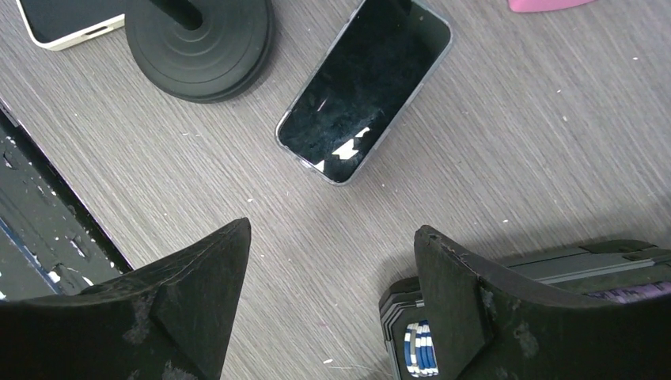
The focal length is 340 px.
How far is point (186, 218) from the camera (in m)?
0.30
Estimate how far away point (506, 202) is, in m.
0.28
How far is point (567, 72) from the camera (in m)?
0.26
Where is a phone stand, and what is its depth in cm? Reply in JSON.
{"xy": [199, 39], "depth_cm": 24.7}
